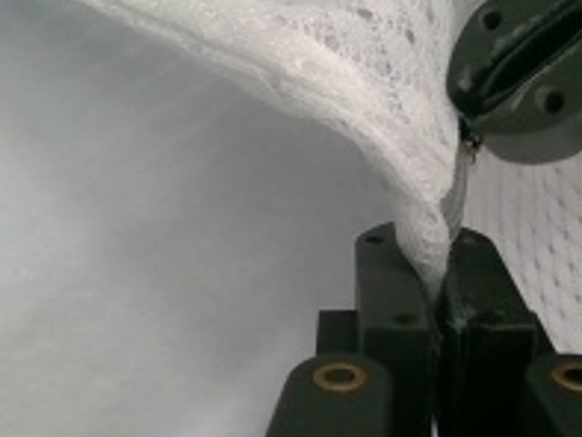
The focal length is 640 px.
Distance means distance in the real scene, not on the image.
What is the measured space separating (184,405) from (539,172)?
98mm

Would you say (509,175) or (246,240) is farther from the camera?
(509,175)

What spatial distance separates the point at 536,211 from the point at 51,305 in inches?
4.19

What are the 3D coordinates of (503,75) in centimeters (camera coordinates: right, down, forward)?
(3.2, -2.2, 9.5)

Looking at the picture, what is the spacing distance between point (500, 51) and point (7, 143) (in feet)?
0.28

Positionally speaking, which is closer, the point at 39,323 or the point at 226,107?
the point at 39,323

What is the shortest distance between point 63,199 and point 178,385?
40mm

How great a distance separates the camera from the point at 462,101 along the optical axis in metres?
0.09

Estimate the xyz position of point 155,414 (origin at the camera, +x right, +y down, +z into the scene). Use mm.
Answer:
(-23, 34, 112)

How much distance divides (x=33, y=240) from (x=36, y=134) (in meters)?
0.02

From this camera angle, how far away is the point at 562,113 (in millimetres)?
88

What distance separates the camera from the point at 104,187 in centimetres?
12.4

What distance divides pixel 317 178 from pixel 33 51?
5.9cm

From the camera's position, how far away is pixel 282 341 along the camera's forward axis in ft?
0.40

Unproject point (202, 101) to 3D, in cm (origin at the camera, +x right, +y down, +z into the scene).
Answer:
(-1.7, -2.3, 13.4)

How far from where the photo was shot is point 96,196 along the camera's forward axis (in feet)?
0.40

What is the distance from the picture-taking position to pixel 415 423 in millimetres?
74

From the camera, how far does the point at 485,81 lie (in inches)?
3.65

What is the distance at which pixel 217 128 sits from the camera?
0.435 ft

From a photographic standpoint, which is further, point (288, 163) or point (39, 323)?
point (288, 163)

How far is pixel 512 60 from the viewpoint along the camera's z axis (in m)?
0.10
